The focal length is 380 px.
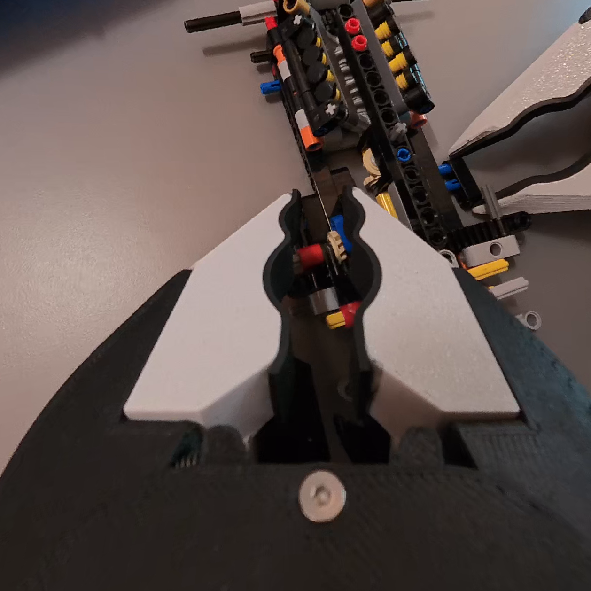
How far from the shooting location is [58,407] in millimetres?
71

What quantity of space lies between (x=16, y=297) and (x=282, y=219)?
10.4 centimetres

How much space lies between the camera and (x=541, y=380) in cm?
6.8

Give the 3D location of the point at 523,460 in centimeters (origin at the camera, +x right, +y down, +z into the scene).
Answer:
(3.4, 2.4, 5.9)

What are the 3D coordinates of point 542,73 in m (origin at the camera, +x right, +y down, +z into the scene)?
(0.094, -0.084, 0.124)

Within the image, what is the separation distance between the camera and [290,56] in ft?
0.444

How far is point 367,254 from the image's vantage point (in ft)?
0.321

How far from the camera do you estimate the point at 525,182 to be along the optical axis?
14.3 cm

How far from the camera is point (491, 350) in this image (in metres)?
0.073

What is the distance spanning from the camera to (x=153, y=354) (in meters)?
0.078

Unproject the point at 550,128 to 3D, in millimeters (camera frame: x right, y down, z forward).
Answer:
(129, -85, 170)

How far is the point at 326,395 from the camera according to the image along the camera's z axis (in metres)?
0.151

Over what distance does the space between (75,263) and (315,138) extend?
10.2 cm

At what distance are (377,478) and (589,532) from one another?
28 millimetres

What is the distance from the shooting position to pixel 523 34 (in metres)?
0.174
